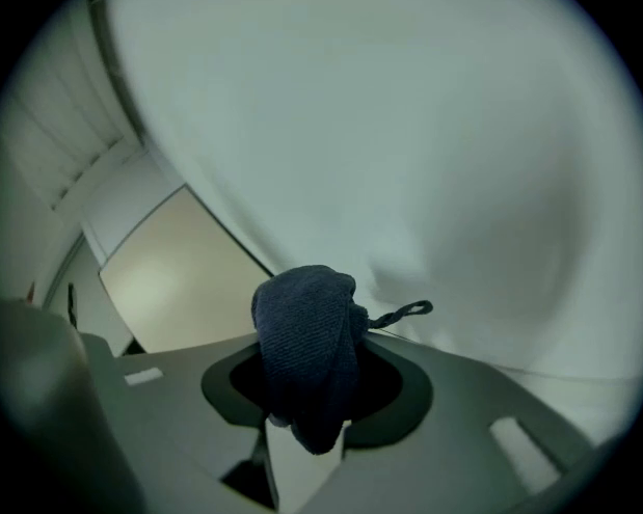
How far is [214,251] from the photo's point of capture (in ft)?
2.659

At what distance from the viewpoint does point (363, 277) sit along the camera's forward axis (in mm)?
240

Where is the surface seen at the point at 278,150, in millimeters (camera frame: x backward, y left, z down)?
(-149, 47, -118)

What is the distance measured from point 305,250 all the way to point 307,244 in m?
0.030

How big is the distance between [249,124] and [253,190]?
128mm

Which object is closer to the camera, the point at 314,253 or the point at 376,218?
the point at 376,218

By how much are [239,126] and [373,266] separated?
256 mm

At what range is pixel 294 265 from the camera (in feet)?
1.499

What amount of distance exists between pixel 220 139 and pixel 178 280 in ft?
2.956

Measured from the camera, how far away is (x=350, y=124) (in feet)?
0.285

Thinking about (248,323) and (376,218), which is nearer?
(376,218)

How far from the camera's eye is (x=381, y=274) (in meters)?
0.198

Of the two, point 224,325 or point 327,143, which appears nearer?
point 327,143

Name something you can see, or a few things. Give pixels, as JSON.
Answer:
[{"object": "cloth", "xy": [305, 343]}]

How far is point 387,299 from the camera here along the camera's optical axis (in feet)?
0.771

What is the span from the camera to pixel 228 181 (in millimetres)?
295

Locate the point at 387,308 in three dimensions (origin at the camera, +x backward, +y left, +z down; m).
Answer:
(-0.261, -0.118, 0.093)

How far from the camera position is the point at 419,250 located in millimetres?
130
